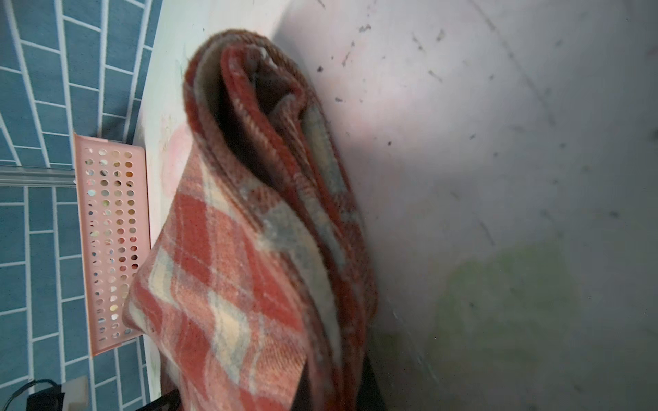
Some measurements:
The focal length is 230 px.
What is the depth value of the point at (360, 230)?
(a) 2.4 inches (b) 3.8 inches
(b)
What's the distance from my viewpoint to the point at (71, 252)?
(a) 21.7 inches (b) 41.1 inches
(a)
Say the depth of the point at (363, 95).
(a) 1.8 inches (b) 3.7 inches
(b)
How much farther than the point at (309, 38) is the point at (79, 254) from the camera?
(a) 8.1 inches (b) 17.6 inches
(b)
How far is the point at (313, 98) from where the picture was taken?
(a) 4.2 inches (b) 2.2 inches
(a)
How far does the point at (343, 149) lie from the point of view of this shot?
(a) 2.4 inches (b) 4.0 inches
(b)
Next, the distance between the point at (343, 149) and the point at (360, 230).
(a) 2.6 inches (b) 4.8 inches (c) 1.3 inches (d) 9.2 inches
(c)
